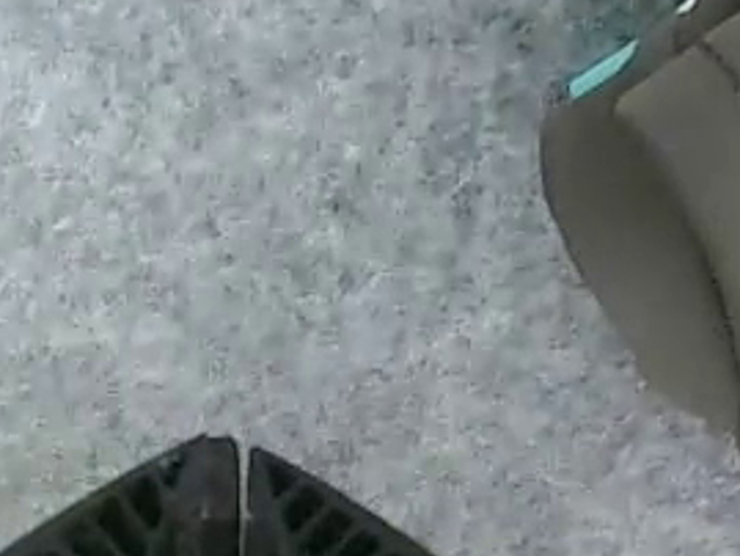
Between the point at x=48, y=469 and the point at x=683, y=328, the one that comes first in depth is the point at x=683, y=328.
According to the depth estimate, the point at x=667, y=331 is eighteen centimetres from the camera.
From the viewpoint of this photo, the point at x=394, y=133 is nineteen centimetres away.
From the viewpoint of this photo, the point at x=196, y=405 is twenty-one centimetres away.
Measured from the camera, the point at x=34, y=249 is nineteen centimetres away.
